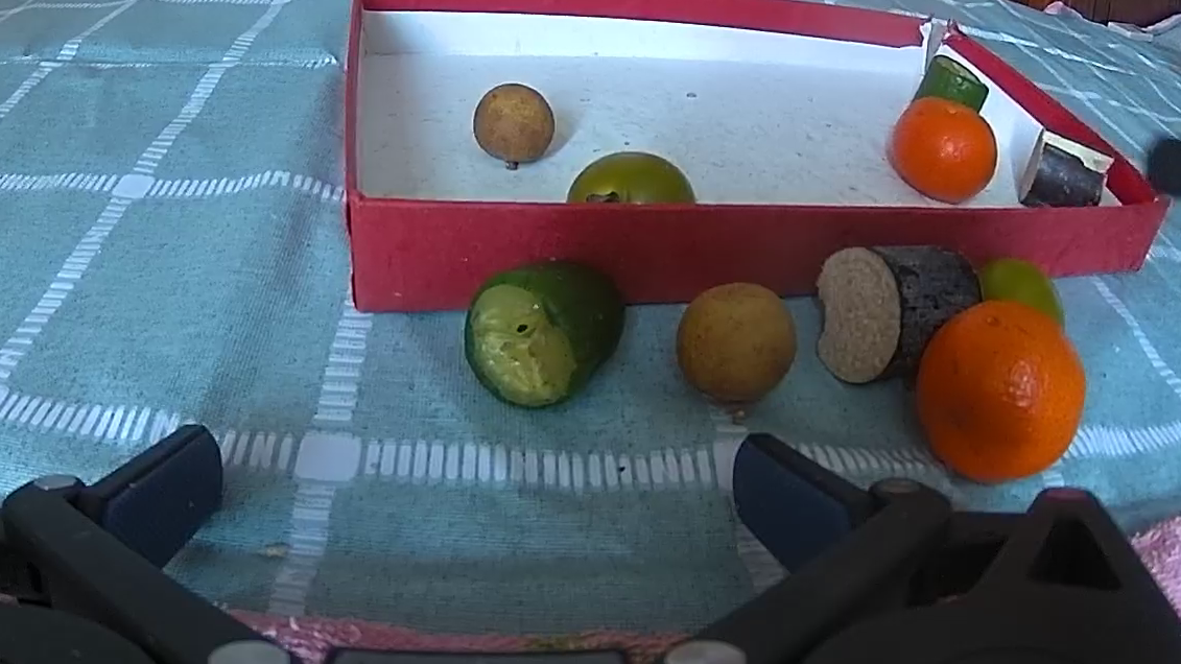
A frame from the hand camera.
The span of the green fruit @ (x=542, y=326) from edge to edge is 0.037 m.
